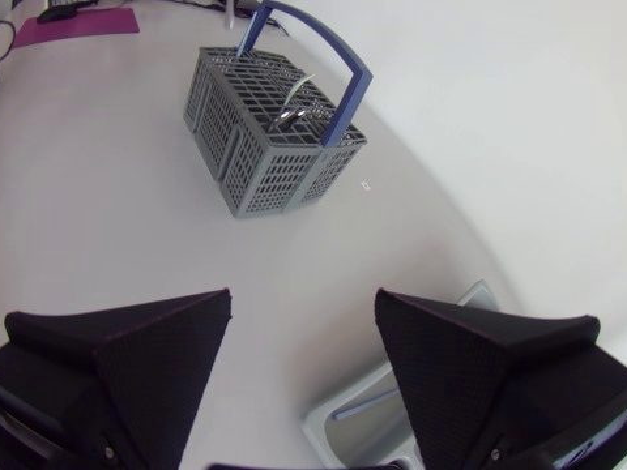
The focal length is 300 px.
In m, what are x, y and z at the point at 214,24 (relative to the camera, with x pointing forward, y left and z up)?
(0.694, 0.296, 0.632)

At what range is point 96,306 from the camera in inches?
8.28

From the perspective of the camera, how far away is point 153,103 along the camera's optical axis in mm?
386

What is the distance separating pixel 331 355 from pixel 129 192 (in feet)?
0.942

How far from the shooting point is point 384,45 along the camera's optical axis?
2.203 ft

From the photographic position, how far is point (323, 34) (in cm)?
25.1

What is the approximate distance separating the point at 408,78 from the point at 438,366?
76.5cm

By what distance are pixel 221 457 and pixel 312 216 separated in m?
0.315

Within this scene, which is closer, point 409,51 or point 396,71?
point 409,51

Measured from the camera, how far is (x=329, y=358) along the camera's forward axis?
0.973 feet

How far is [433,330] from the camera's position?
0.233 feet

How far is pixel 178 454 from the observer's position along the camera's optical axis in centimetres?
6.5

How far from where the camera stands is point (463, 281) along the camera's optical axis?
49.7 cm

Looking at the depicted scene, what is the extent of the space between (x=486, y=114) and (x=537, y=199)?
0.731 feet

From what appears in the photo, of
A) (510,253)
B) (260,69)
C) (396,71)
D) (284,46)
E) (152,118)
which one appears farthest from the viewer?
(284,46)

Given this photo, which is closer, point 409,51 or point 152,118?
point 152,118

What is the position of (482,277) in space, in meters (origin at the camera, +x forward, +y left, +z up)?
(0.545, -0.352, -0.092)

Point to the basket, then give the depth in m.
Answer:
(273,131), 0.272 m
